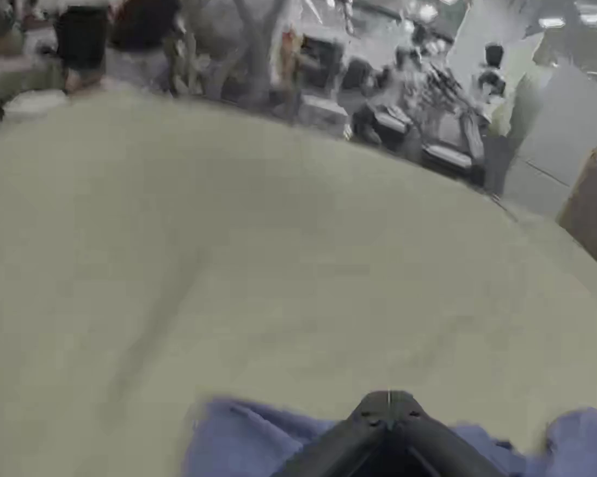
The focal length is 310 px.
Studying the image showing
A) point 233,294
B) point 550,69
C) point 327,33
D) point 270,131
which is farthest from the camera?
point 327,33

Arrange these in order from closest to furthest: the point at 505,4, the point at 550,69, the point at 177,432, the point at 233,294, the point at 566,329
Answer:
1. the point at 177,432
2. the point at 233,294
3. the point at 566,329
4. the point at 550,69
5. the point at 505,4

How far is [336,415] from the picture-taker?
223 millimetres

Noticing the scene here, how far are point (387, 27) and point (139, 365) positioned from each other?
763.8cm

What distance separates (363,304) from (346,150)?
2.328 feet

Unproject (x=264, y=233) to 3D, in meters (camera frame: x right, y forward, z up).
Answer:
(-0.047, 0.433, 0.008)

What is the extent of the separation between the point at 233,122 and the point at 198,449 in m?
0.893

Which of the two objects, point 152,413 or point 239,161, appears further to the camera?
point 239,161

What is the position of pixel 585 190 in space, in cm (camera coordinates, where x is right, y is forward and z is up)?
(111.1, 85.1, 22.9)

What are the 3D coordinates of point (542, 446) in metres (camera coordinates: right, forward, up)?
(0.233, 0.193, -0.215)

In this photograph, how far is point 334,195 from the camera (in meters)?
0.608

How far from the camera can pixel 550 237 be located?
827 mm

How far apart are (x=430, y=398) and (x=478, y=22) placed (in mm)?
6318

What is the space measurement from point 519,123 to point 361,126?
1809 millimetres

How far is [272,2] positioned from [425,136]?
10.410ft

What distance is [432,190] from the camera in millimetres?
850

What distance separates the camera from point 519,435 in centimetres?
20.8

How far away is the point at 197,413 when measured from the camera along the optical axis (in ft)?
0.675

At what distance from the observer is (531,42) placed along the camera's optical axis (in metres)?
2.452

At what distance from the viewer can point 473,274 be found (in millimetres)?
471

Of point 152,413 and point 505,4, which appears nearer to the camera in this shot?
point 152,413

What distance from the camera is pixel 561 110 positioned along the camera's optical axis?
6.926 ft
